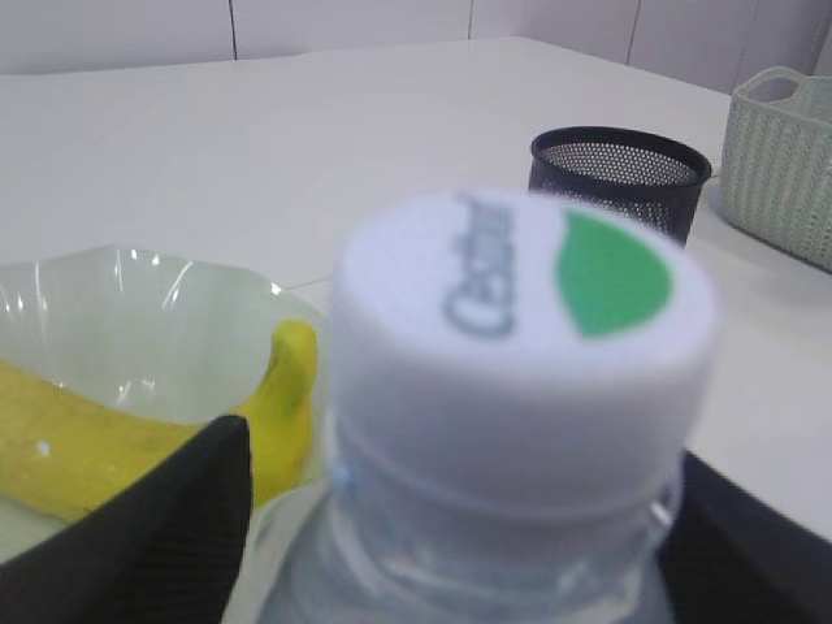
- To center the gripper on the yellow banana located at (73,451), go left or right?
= left
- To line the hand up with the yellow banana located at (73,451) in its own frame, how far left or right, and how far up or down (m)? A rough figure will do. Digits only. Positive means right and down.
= [-0.12, 0.06]
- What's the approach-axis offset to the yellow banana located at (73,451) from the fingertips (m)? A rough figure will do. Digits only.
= 0.09
